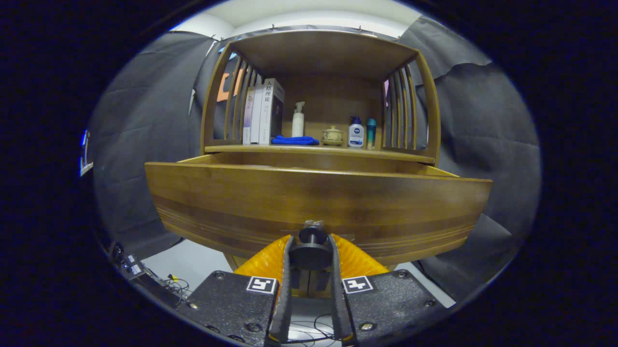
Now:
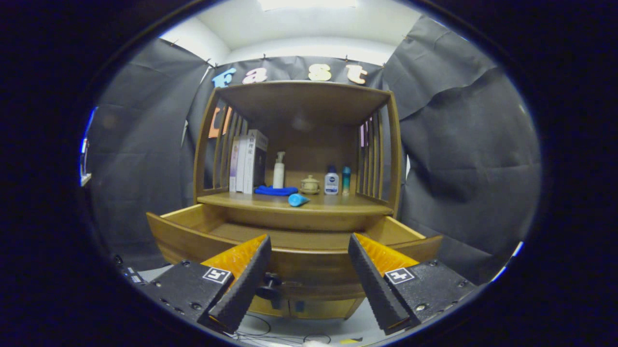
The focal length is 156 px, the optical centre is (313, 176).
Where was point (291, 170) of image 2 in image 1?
[311, 121]
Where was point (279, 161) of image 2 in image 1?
[298, 111]
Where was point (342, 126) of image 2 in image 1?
[364, 80]
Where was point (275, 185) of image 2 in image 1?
[294, 134]
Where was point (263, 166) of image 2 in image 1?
[280, 117]
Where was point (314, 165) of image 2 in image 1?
[336, 118]
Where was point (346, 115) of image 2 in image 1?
[371, 69]
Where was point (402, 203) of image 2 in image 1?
hidden
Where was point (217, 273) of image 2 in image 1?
on the gripper
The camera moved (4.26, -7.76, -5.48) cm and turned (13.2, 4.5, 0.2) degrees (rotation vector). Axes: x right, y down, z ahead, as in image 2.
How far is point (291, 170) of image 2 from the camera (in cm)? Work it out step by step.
Match in image 1: (311, 121)
Lens distortion: too large to triangulate
Depth by eye ≈ 69.2 cm
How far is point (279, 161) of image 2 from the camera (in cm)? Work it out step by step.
Match in image 1: (298, 111)
Lens distortion: too large to triangulate
Depth by eye ≈ 66.0 cm
